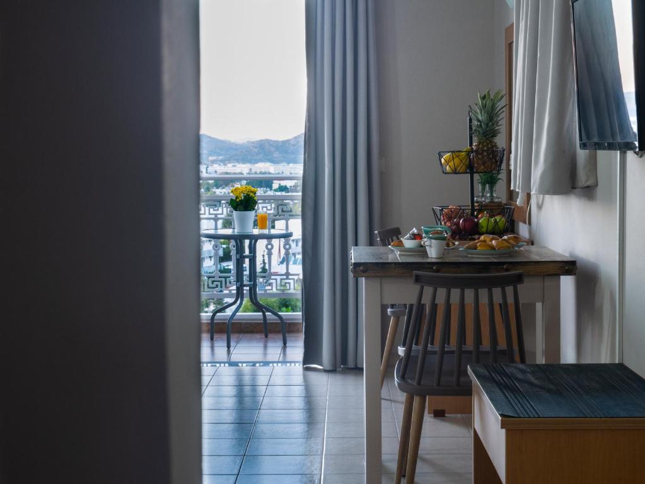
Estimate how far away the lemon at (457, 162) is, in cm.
316.6
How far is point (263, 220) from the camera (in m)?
4.90
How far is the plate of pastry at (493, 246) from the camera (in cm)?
249.6
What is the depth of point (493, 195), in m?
3.37
